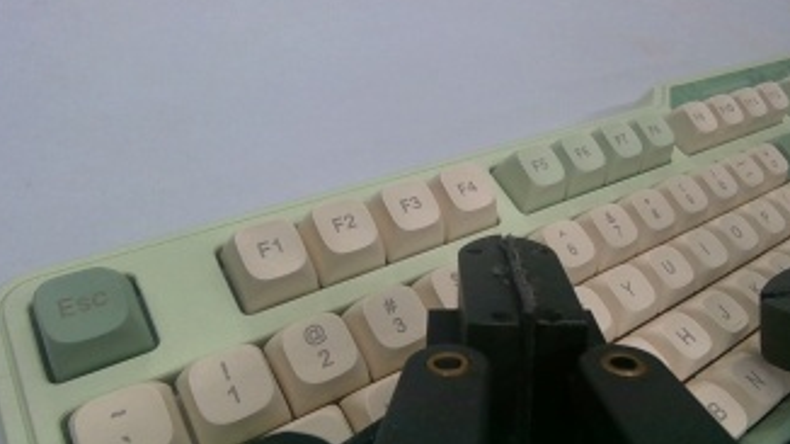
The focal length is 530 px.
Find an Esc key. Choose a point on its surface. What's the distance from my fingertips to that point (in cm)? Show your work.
Where the fingertips would meet: pixel (495, 283), depth ≈ 11.2 cm
Esc key: pixel (90, 319), depth ≈ 10.1 cm
Forward = object depth − fingertip depth = 10.1 − 11.2 = -1.1 cm
Right of the fingertips ≈ -7.9 cm
Down from the fingertips ≈ 0.7 cm
Distance = √(forward² + right² + down²) = √((-1.1)² + (-7.9)² + 0.7²) = 8.0 cm
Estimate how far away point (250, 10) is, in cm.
24.6
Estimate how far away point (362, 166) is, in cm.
20.0
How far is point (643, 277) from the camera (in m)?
0.15
